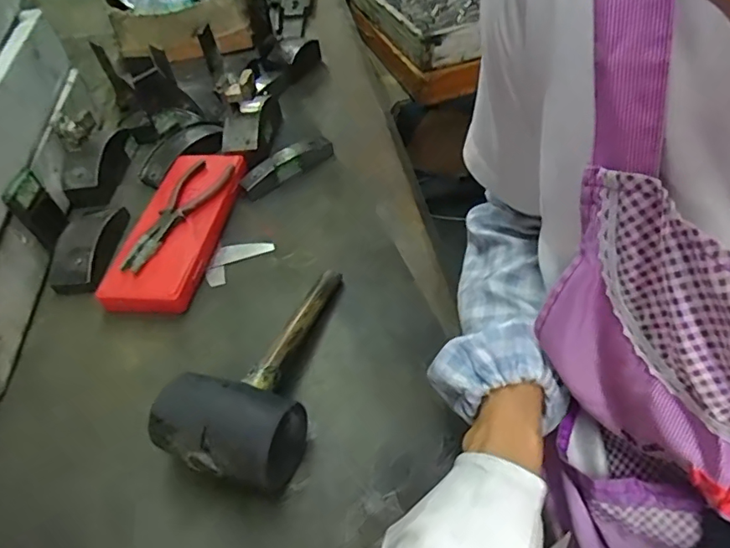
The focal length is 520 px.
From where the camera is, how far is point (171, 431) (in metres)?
0.404

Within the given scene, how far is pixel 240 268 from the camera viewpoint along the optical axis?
0.607 m

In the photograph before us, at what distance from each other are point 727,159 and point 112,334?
0.580 m

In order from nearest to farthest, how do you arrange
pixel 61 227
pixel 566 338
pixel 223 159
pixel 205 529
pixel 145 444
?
pixel 566 338
pixel 205 529
pixel 145 444
pixel 61 227
pixel 223 159

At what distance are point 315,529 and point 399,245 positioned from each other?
322 mm

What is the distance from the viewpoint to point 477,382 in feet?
1.057

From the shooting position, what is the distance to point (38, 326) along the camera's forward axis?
22.44 inches

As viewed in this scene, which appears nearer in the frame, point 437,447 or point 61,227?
point 437,447

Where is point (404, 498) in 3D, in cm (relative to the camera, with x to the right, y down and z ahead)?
(3.1, 17.9, 41.1)

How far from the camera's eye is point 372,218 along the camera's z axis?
654mm

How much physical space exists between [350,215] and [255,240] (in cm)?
12.4

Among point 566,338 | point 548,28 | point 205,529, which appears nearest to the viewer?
point 548,28

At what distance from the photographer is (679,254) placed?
0.677 feet

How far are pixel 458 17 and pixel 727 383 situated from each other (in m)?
1.275

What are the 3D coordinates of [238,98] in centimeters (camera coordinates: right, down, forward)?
(-17.8, -24.7, 72.7)

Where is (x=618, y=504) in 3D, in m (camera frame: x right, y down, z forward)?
(0.163, 0.149, 0.331)

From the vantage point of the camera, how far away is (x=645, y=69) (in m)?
0.203

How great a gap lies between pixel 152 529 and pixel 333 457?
5.96 inches

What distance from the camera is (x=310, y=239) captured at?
632 mm

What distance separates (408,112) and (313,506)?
46.46 inches

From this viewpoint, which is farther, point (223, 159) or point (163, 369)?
point (223, 159)

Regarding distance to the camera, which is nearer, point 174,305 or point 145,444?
point 145,444

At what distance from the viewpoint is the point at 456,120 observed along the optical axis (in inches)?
70.89
